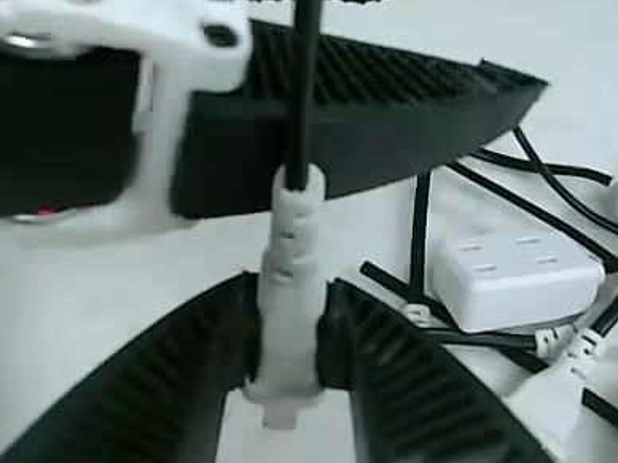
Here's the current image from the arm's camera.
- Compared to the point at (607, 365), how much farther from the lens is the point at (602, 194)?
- 0.048 meters farther.
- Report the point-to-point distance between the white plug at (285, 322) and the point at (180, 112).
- ~0.043 meters
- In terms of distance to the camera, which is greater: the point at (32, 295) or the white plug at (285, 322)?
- The point at (32, 295), I'd say.
